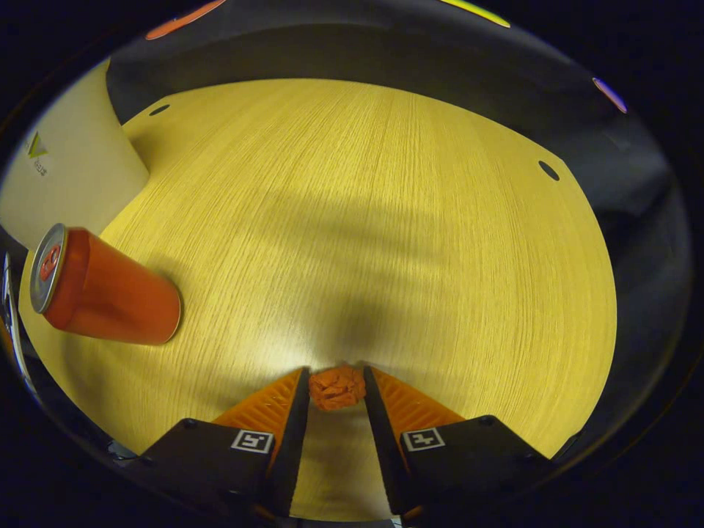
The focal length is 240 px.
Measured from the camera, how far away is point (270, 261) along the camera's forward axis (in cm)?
15.7

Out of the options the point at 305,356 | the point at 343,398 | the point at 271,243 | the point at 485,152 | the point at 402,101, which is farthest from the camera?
the point at 402,101

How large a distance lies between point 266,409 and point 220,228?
0.149m

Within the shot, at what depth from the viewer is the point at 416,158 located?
0.218m

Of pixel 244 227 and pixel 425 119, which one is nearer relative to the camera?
pixel 244 227

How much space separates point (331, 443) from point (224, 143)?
1.088 feet

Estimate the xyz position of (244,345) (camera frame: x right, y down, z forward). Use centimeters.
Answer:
(-7.0, 6.1, 13.3)

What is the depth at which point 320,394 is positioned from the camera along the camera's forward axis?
0.379 ft

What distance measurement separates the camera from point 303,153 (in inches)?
7.93

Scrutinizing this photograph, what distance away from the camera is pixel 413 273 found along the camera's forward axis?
16.6cm

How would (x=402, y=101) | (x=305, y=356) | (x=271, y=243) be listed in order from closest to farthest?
(x=305, y=356)
(x=271, y=243)
(x=402, y=101)

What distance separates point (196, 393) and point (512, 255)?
0.295 m

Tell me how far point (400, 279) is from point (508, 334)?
0.367ft

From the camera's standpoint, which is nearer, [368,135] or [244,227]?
[244,227]

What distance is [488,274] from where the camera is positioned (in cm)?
17.4

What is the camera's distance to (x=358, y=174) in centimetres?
19.7

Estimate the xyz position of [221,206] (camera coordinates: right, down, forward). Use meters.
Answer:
(-0.109, -0.056, 0.169)

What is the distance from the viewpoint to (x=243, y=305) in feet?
0.470

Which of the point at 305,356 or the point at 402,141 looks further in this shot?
the point at 402,141

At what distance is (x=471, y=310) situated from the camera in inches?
6.31

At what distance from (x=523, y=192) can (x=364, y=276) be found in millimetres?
252

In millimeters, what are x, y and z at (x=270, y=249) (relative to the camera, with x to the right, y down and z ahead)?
(-58, -12, 160)

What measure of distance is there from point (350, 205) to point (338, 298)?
8.5 centimetres
